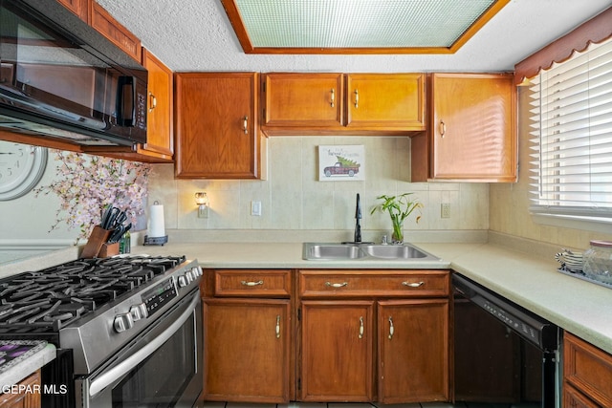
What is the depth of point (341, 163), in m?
2.457
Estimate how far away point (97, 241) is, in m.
1.771
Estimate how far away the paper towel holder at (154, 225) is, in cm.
232.4
